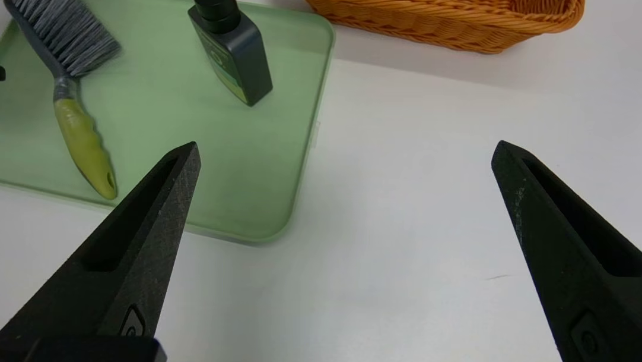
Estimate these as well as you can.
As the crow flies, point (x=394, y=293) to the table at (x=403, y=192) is 10 centimetres.
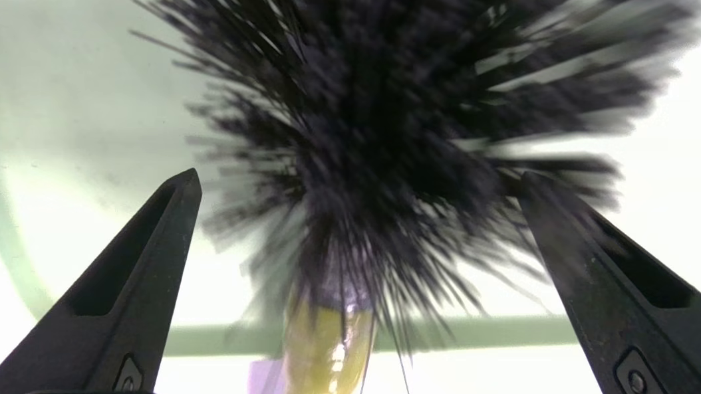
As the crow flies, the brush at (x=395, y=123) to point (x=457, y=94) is 2 centimetres.
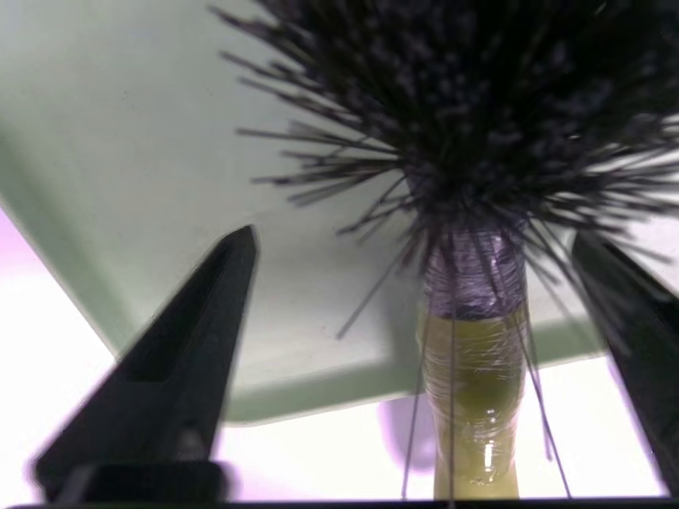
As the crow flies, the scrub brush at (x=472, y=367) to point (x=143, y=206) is 11 centimetres.
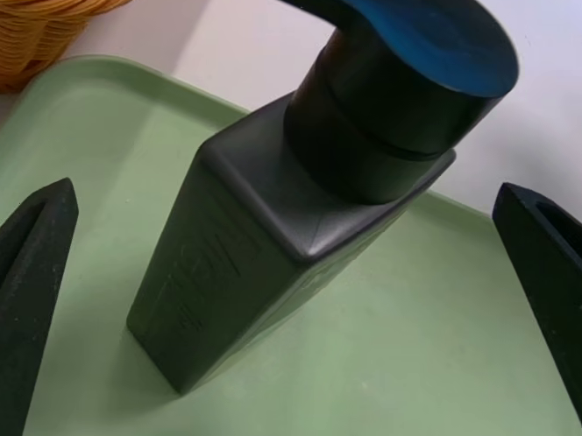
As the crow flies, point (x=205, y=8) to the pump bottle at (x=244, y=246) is 21 centimetres.
